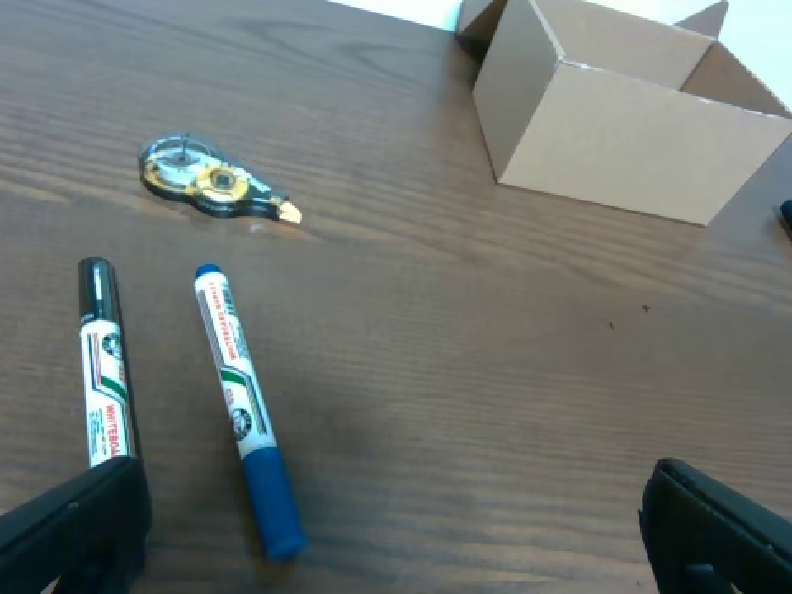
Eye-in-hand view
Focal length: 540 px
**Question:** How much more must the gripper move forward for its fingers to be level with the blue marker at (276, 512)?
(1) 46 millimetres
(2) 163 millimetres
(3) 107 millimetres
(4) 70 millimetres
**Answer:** (4) 70 millimetres

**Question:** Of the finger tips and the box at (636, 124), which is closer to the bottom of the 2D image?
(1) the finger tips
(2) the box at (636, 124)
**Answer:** (1) the finger tips

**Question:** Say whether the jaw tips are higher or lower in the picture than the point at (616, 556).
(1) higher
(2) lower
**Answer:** (1) higher

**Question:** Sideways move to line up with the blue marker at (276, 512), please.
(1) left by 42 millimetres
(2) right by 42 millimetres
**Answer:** (1) left by 42 millimetres

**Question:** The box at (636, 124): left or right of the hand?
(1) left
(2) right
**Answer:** (2) right

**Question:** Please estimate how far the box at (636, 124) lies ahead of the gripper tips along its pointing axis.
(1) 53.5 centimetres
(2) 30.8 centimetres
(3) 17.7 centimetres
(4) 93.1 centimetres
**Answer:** (2) 30.8 centimetres

